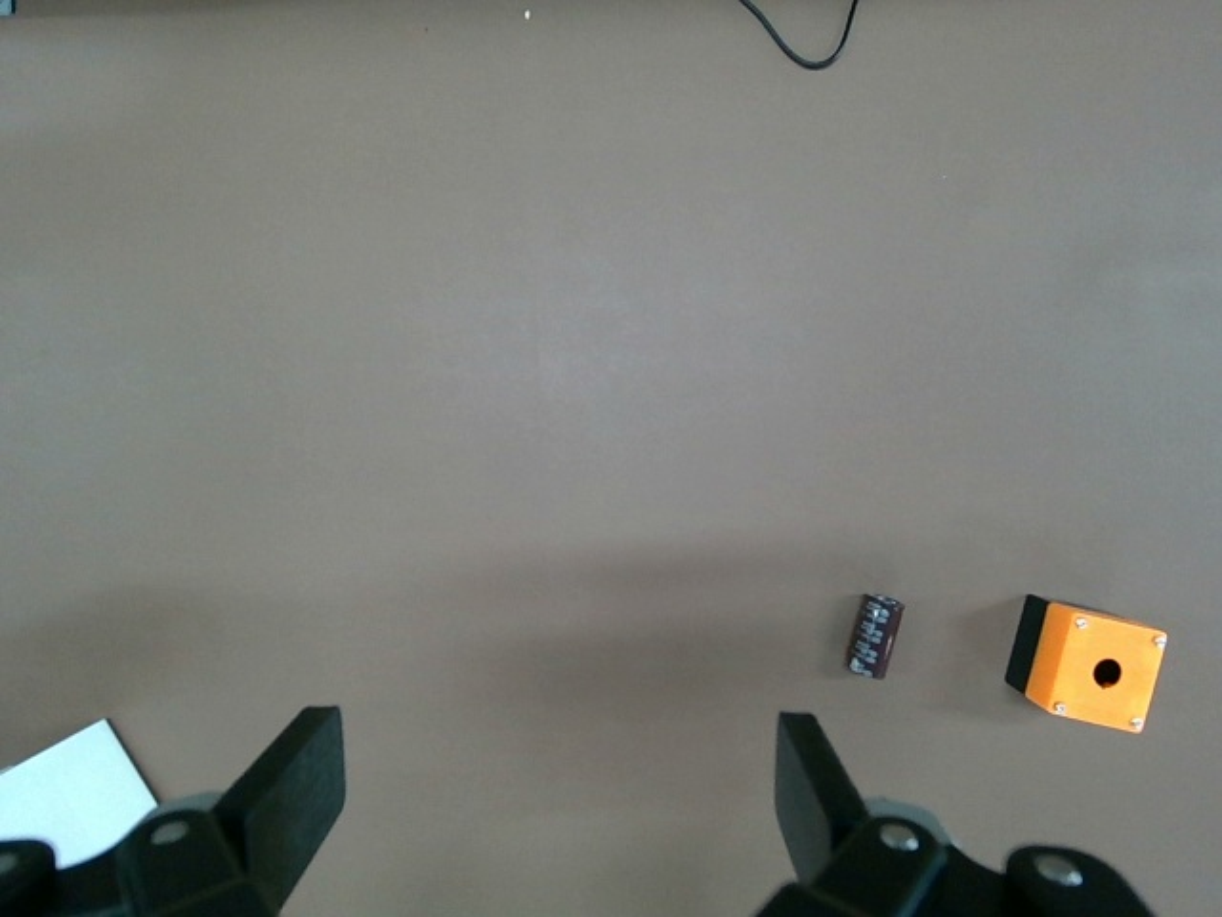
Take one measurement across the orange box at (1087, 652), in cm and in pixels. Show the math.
Actual size ~ 8.0 cm
Opposite edges: (1070, 718), (1098, 612)
Size in the image = sqrt((1098 - 1070)**2 + (718 - 612)**2) = 110 px
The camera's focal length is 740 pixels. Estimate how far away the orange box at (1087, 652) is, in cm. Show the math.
Distance = focal length * actual size / size in the image = 740 * 8.0 / 110 = 53.8 cm
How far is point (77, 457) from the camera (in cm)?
60.1
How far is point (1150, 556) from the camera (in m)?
0.595
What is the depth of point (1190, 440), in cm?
59.0
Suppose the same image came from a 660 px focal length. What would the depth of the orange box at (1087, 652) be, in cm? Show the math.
Distance = focal length * actual size / size in the image = 660 * 8.0 / 110 = 48.0 cm
